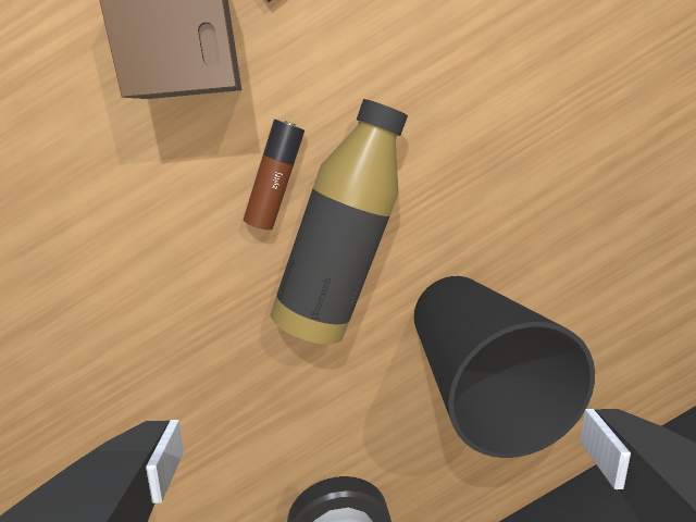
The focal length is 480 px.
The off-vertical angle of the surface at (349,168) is 50°.
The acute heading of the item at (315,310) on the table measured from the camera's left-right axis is 70°.
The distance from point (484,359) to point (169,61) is 11 in.
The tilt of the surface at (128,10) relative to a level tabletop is 0°.
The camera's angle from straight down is 20°.
